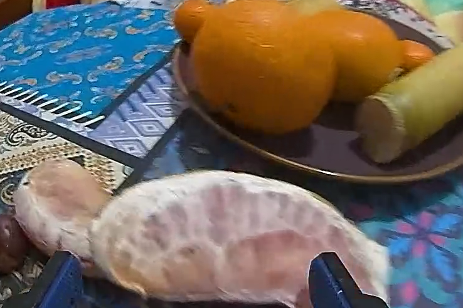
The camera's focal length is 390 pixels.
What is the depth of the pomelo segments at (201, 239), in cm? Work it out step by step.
Real size: about 4.6 cm
Opposite edges: (193, 301), (211, 170)
Size in pixels = sqrt((211 - 193)^2 + (301 - 170)^2) = 132 px
Depth = focal length * real size / size in pixels = 390 * 4.6 / 132 = 13.6 cm
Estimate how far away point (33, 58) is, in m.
0.28
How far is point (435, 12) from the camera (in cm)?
39.7
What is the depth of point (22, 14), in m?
0.66
